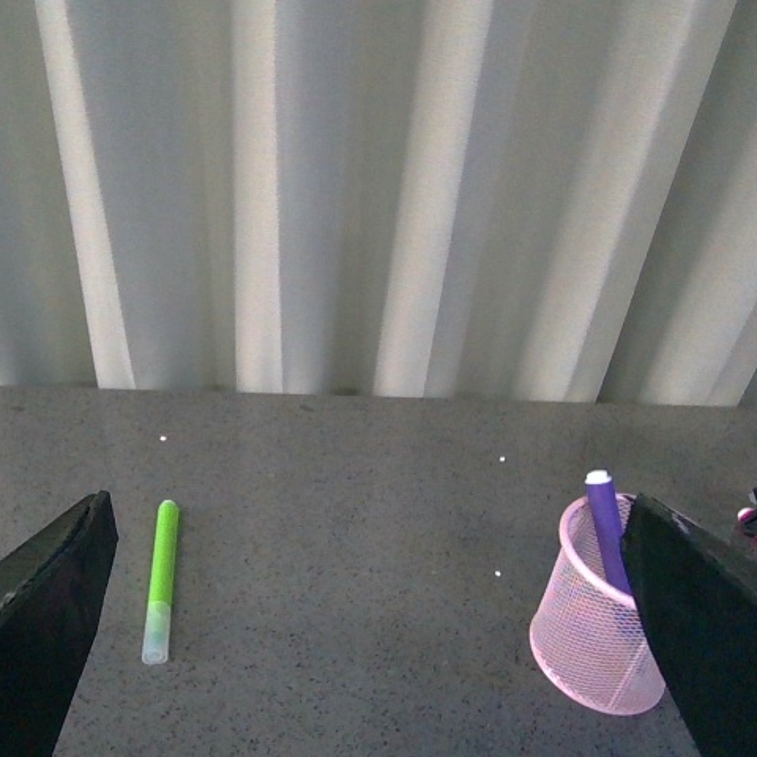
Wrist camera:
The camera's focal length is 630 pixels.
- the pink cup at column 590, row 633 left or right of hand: Right.
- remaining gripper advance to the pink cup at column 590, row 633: 6.2 in.
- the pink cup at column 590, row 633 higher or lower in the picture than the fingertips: Lower.
